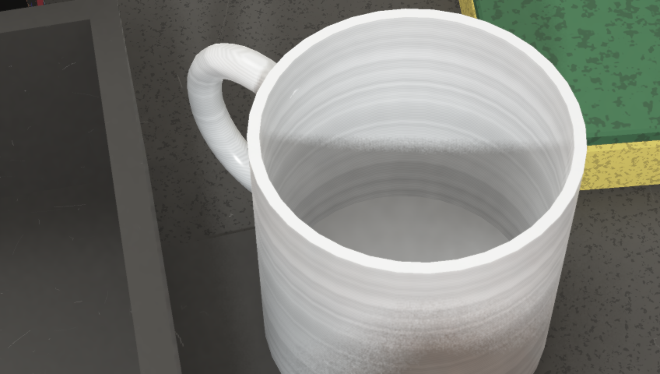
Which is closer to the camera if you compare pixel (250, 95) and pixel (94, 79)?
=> pixel (94, 79)
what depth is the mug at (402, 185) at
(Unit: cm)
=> 43.0
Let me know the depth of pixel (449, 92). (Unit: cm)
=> 39.2
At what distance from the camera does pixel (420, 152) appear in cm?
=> 41.7
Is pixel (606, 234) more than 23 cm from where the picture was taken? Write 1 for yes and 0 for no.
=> 1
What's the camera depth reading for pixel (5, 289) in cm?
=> 41.8
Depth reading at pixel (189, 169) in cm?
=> 44.9
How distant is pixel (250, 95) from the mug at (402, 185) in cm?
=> 6.8
